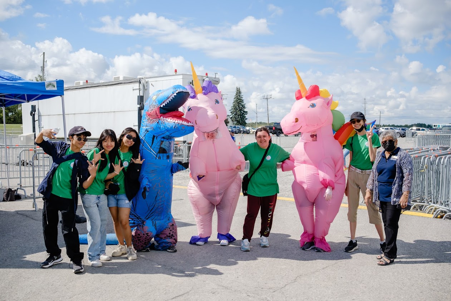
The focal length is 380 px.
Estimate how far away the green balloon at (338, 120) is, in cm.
538.3
